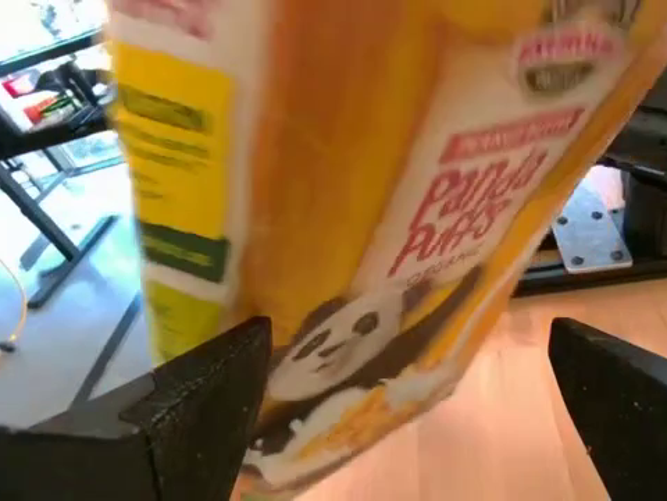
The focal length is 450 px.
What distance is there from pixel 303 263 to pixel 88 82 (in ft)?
7.153

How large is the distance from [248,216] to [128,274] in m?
2.432

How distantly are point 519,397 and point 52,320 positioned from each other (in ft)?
7.872

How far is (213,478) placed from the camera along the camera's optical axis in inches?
3.12

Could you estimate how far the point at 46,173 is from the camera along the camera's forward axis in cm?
356.7

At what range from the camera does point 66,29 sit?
306.7cm

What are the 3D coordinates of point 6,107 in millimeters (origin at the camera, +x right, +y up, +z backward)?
(-1180, 515, -1709)

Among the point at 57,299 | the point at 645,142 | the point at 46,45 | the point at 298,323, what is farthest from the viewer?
the point at 46,45

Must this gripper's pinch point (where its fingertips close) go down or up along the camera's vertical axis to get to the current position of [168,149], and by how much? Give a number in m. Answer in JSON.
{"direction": "up", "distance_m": 0.039}

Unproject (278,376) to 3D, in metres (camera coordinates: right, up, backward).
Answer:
(-0.016, -0.038, -0.136)

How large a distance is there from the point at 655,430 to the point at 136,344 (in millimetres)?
2023

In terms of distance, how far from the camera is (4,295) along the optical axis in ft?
8.307

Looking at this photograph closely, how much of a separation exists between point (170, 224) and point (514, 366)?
298 millimetres

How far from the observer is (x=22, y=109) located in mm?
1814

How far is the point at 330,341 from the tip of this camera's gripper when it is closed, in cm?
3.6

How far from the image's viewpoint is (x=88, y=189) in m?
3.340

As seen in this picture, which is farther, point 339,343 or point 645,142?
point 645,142

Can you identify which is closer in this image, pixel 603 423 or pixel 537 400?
pixel 603 423

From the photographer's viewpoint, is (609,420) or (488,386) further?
(488,386)

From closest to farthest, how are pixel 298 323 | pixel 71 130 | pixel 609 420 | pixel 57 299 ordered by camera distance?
pixel 609 420 → pixel 298 323 → pixel 71 130 → pixel 57 299

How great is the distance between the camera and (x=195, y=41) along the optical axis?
7.0 centimetres

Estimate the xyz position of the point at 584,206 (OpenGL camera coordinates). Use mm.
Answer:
(231, 40, -396)

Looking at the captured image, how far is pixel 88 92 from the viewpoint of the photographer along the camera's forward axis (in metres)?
1.887

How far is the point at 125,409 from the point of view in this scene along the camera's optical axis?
64 millimetres

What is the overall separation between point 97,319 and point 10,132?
83.7cm

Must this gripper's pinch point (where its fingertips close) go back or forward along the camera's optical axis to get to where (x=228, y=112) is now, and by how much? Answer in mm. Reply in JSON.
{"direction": "back", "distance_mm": 31}

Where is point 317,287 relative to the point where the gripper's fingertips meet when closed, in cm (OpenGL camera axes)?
(-2.2, 1.1, -0.8)
